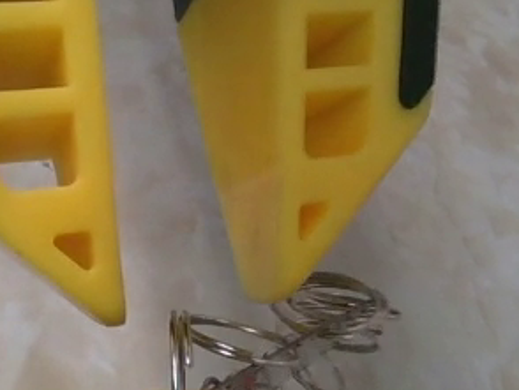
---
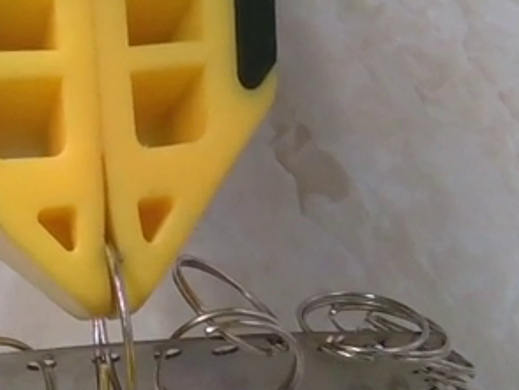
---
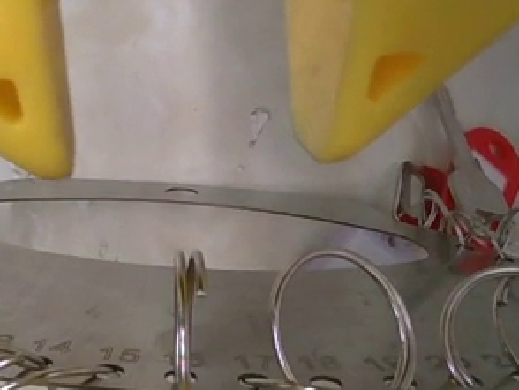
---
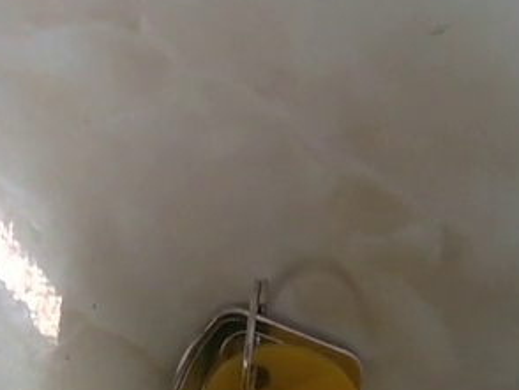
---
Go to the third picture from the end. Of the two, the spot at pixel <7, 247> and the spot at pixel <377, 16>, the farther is the spot at pixel <377, 16>.
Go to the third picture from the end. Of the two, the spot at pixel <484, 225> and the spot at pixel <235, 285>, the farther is the spot at pixel <484, 225>.
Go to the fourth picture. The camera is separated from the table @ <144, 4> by 8.8 cm.
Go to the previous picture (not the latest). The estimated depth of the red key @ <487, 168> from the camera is 21.7 cm.
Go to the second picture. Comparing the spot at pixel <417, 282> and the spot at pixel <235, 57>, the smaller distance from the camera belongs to the spot at pixel <235, 57>.
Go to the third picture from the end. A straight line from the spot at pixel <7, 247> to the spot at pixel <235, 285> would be 16.8 cm long.
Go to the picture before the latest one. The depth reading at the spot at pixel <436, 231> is 20.8 cm.
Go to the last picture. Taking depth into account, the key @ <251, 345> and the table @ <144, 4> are 4.7 cm apart.
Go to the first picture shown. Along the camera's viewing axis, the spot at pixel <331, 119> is 11.2 cm out.
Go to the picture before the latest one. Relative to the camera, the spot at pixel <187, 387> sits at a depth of 8.7 cm.
